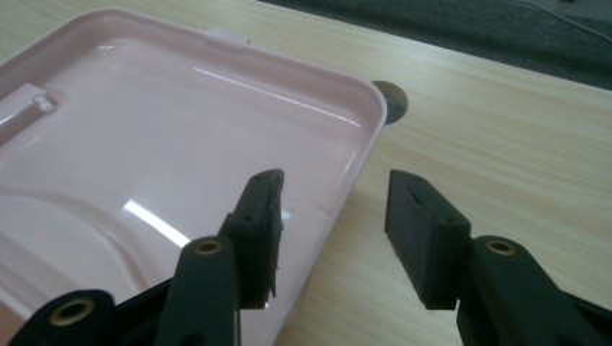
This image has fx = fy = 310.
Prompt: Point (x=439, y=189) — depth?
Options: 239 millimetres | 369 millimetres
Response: 239 millimetres

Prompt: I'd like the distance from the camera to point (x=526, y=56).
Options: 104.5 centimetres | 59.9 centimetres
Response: 104.5 centimetres

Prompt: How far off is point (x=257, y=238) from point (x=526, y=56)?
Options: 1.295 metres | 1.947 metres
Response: 1.295 metres

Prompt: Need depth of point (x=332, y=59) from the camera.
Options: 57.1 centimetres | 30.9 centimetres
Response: 30.9 centimetres

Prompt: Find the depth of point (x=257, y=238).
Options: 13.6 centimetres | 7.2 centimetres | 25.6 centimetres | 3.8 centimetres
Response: 7.2 centimetres

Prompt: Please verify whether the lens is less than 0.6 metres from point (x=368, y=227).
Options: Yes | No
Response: Yes

